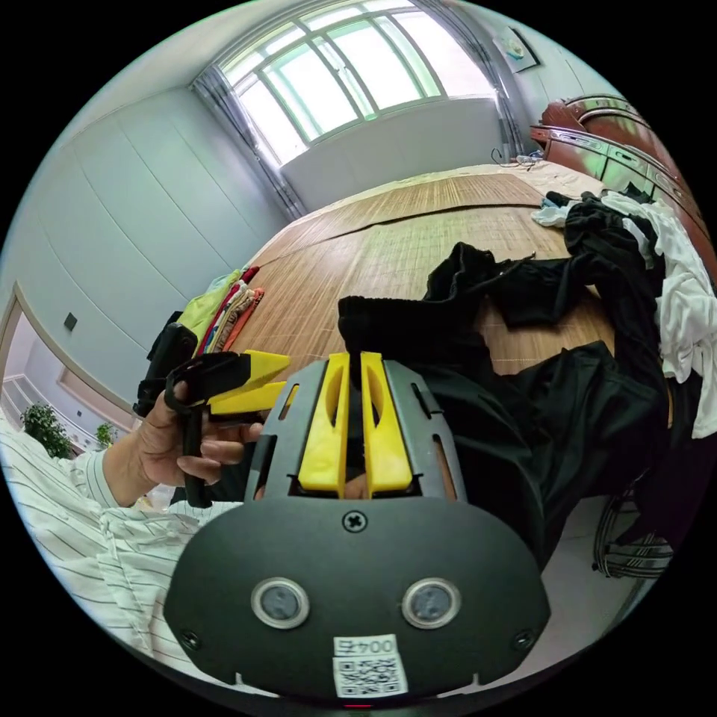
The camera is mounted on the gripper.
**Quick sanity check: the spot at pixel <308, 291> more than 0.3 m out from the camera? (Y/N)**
Y

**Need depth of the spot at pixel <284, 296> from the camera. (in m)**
0.686

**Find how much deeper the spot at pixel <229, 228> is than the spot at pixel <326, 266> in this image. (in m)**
0.998

